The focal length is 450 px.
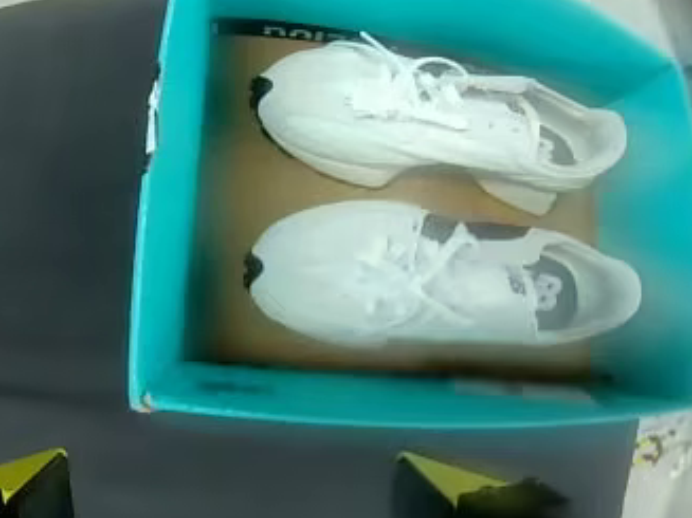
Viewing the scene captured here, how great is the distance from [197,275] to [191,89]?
0.14 m

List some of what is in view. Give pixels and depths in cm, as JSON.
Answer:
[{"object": "shoe", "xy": [434, 275], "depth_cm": 27.6}]

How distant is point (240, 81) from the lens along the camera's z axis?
33.9 cm

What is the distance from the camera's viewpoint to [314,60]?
11.57 inches

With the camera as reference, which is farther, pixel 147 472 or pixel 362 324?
pixel 147 472

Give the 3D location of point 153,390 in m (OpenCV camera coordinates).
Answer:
(-0.088, 0.061, 0.187)

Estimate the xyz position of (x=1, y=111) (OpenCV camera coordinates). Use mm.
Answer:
(-296, -145, 297)

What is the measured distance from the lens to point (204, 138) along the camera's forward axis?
32.9 centimetres

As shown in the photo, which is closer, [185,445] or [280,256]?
[280,256]

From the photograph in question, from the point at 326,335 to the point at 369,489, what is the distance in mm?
164

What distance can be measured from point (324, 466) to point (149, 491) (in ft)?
0.49

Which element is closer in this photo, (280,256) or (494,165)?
(280,256)

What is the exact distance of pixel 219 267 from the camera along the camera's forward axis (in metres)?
0.33

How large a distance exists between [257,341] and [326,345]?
2.12 inches

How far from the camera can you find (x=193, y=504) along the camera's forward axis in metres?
0.31

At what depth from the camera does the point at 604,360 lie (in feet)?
1.26

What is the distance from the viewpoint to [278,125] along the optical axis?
0.30m

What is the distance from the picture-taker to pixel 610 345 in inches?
15.00
